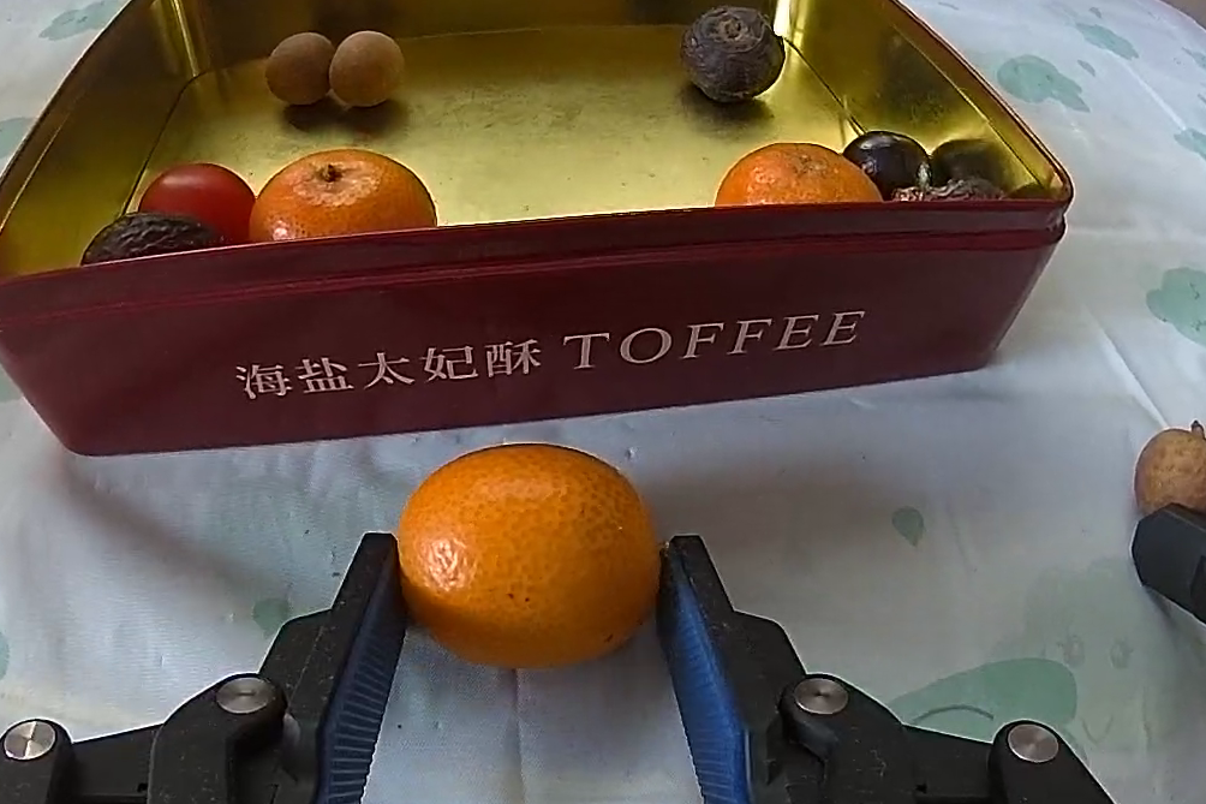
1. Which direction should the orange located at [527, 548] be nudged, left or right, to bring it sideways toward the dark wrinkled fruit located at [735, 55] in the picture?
Right.
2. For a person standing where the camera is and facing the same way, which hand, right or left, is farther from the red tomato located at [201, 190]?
Right.
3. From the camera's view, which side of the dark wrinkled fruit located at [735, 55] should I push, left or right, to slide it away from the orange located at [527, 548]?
Left.
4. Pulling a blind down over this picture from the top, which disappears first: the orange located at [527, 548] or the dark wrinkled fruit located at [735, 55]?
The dark wrinkled fruit.
